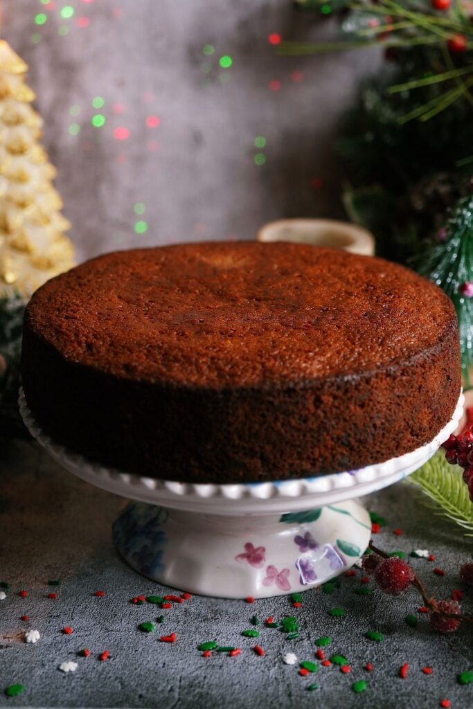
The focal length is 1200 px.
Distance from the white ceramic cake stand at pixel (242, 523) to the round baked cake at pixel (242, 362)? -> 116 millimeters
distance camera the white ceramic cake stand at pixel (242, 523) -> 657 millimeters
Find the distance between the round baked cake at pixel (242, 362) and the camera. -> 582 millimeters
